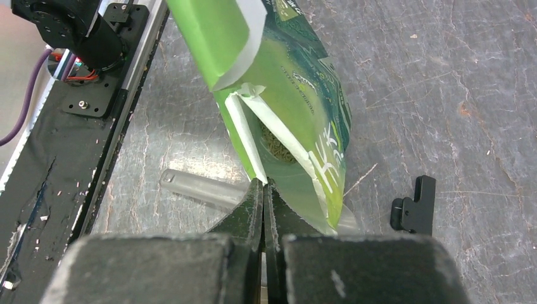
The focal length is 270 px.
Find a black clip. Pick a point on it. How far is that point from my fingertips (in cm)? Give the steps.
Where the fingertips would meet: at (263, 185), depth ≈ 14.9 cm
Black clip: at (411, 218), depth ≈ 29.3 cm
Forward = object depth - fingertip depth = 29.3 - 14.9 = 14.4 cm
Right of the fingertips ≈ 15.8 cm
Down from the fingertips ≈ 5.4 cm
Total distance = sqrt(forward^2 + right^2 + down^2) = sqrt(14.4^2 + 15.8^2 + 5.4^2) = 22.0 cm
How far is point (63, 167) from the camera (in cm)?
36.1
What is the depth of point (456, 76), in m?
0.361
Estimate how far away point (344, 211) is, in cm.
31.8
